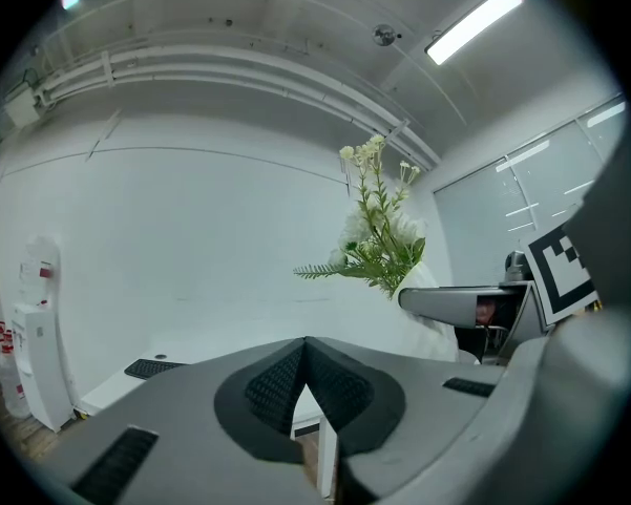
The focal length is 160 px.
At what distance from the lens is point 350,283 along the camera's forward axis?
4.700ft

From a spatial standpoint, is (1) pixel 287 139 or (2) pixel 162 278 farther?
(1) pixel 287 139

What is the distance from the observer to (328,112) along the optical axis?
80.96 inches

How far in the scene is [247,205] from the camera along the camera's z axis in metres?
1.197

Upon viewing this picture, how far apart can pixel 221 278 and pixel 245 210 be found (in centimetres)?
56.4

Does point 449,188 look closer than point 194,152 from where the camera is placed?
No

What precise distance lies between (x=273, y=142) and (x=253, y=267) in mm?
1365

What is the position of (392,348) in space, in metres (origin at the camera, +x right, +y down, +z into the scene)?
(0.829, 1.019, 1.456)

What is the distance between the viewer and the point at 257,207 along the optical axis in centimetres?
123.3

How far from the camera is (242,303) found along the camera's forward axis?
3.270ft

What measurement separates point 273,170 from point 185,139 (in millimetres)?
954

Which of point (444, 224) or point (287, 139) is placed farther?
point (444, 224)

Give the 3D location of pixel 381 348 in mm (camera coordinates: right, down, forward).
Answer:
(677, 964, 1398)

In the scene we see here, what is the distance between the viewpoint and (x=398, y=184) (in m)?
2.405

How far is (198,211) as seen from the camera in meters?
1.014

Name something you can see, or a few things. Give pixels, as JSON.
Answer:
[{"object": "flowers", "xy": [378, 238]}]

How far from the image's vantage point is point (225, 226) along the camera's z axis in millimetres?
1082

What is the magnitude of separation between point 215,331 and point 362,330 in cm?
121.7
